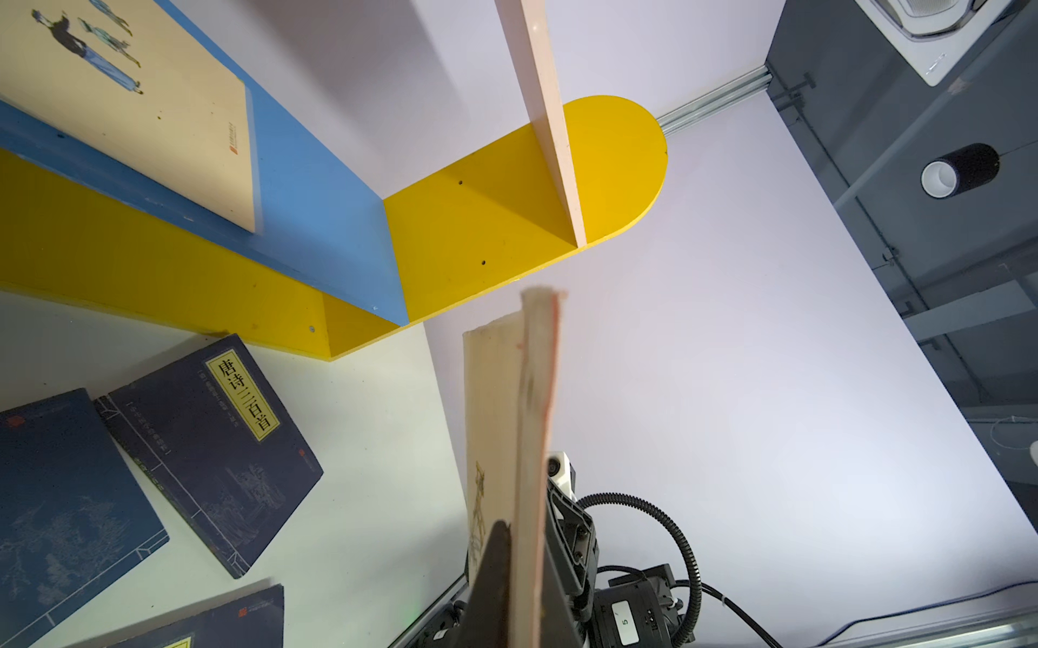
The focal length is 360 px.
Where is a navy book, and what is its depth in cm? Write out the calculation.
Location: (200, 422)
Endpoints: (163, 368), (273, 536)
Apparent span = sqrt((273 - 163)**2 + (536 - 368)**2) = 201 px
Physical span ~ 18.6 cm
Distance = focal length * physical span / apparent span = 360 * 18.6 / 201 = 33.3 cm
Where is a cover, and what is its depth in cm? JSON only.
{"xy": [246, 622], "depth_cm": 31.8}
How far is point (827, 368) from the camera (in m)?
0.714
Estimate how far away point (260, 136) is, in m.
0.352
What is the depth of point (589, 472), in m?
0.804
